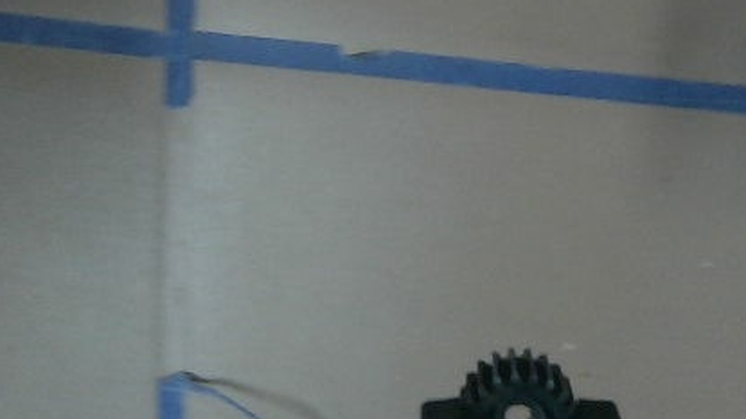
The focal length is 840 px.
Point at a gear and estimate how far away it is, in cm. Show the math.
Location: (518, 403)
Edge pixels: (464, 415), (570, 415)
Apparent span = 570 - 464 = 106 px
Physical span: about 2.0 cm
Distance = focal length * physical span / apparent span = 840 * 2.0 / 106 = 15.8 cm
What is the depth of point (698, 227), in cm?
30.3
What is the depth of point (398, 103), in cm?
29.2
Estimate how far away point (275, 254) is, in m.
0.303
